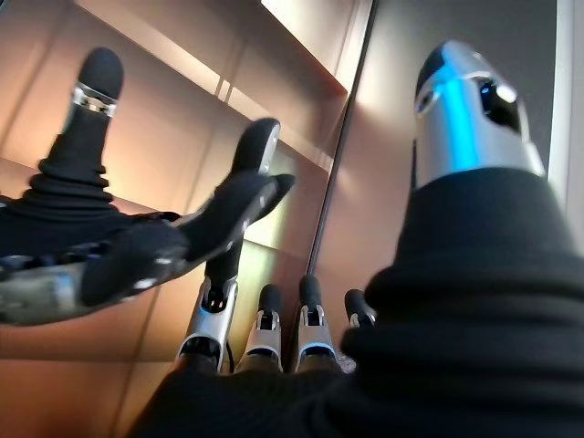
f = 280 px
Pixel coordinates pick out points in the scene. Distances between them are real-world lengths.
Query: Measure how far the spot at pixel column 36, row 362 and the spot at pixel column 329, row 91 are from each other. Roughly is fine.
Result: 133 centimeters
Query: Measure how far the spot at pixel column 550, row 110 and the spot at pixel column 356, row 164 are from each other. Roughly is fine.
Result: 61 centimeters
Query: Measure how far the spot at pixel column 358, row 130 and the spot at pixel column 140, row 27 are from each other. Roughly is fine.
Result: 84 centimeters
